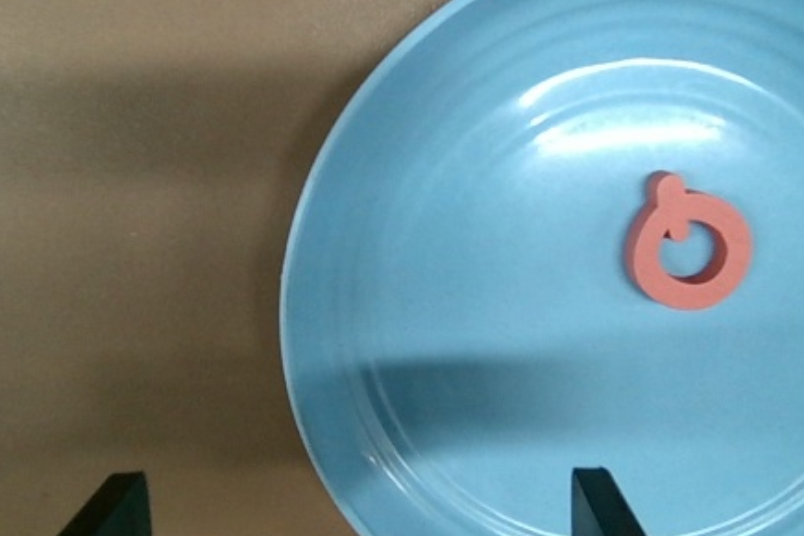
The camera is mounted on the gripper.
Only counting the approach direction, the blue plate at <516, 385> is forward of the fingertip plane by 4.5 cm.
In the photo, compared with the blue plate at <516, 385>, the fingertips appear lower.
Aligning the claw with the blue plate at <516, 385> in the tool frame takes 4.3 cm to the right and 0.6 cm up.
